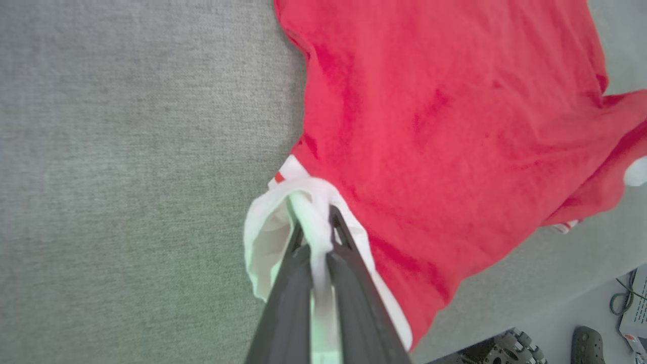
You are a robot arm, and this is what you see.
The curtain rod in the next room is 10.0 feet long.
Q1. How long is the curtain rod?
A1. 10.0 feet

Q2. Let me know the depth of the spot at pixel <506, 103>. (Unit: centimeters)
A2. 15 cm

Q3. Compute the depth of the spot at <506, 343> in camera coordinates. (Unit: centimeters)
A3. 45 cm

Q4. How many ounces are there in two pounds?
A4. 32 ounces

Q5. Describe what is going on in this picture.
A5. A gripper is pinching some white cloth at the edge of a red garment. The garment is spread over a grey surface, and a few dark items can be seen beyond the surface at the lower right.

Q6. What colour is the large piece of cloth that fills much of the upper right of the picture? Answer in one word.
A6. Red

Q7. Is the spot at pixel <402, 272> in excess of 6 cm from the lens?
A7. Yes

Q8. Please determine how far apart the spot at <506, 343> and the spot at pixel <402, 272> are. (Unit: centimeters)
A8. 52 cm

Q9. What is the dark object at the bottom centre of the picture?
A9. It is a gripper with two narrow jaws.

